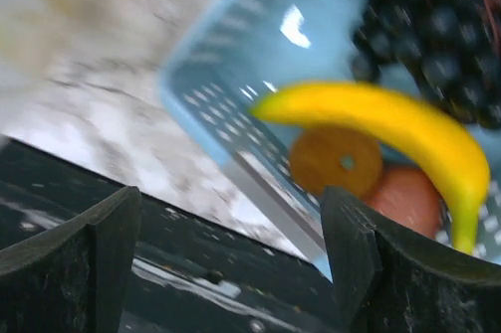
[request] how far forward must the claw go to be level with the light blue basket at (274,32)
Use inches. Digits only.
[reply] 6.3
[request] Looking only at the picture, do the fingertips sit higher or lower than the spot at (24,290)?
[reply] higher
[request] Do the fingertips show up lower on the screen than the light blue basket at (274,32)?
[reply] yes
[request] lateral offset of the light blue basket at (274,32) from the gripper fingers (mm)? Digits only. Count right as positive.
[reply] 28
